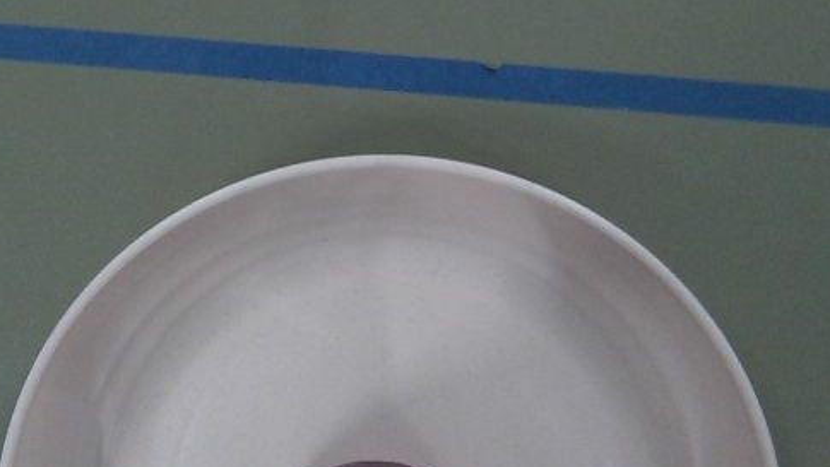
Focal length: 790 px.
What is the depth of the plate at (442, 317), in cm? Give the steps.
Real size: about 19.0 cm
Edges: (17, 405), (757, 405)
Size in the image = 757 - 17 = 740 px
Distance from the camera = focal length * real size / size in the image = 790 * 19.0 / 740 = 20.3 cm
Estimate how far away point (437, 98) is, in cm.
23.2
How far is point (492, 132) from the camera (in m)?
0.233
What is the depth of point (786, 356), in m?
0.232
